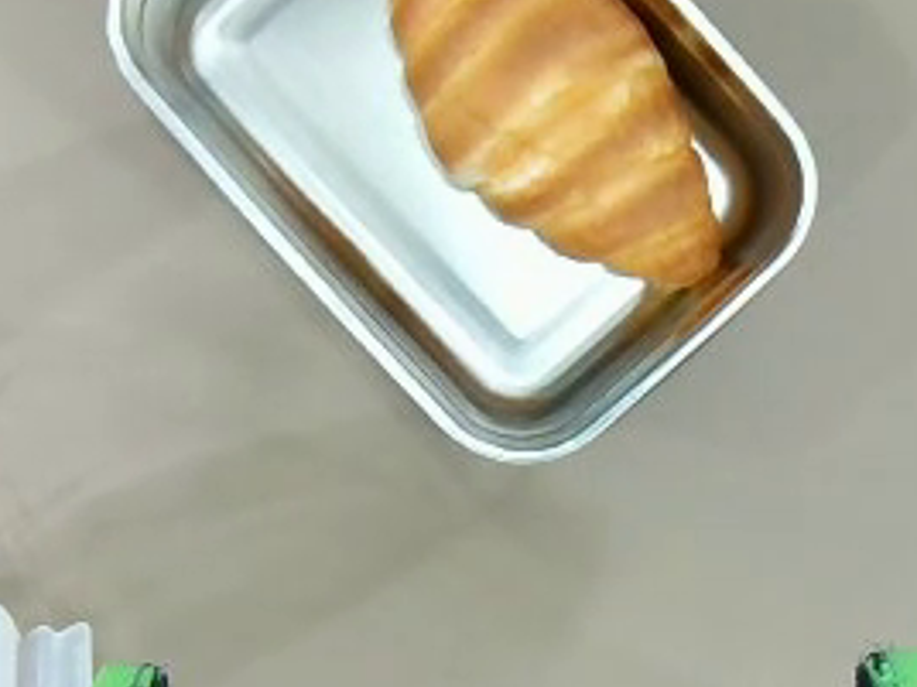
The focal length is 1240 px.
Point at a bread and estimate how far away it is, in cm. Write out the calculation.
Pixel: (538, 83)
Opposite edges: (429, 133), (647, 34)
Span in pixels = √((647 - 429)² + (133 - 34)²) = 239 px
True span ≈ 6.7 cm
Distance = focal length · true span / span in pixels = 1240 · 6.7 / 239 = 34.8 cm
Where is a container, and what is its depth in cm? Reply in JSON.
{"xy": [251, 8], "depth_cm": 37.7}
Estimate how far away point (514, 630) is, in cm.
39.5
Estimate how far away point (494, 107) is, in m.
0.338
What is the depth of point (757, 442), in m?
0.389
